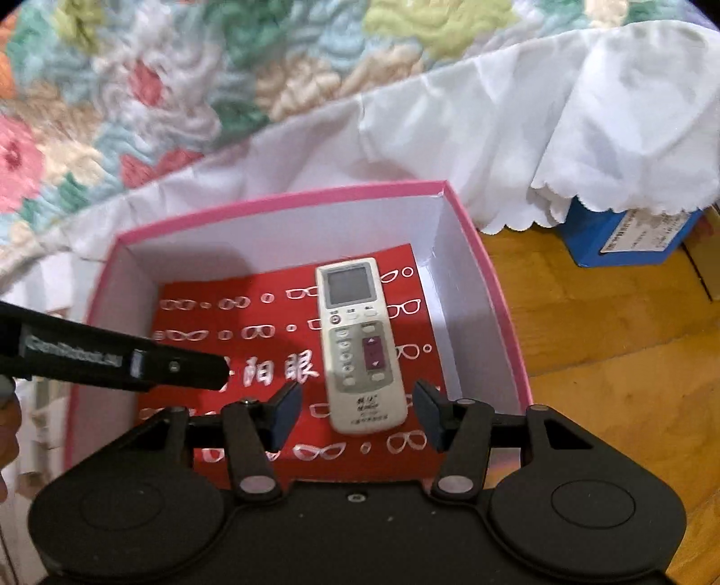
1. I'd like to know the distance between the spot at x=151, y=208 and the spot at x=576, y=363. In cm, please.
approximately 45.2 cm
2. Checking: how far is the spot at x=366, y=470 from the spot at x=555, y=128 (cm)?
approximately 34.4 cm
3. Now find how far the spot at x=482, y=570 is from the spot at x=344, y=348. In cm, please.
approximately 21.1 cm
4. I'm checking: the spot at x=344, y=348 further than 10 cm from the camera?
yep
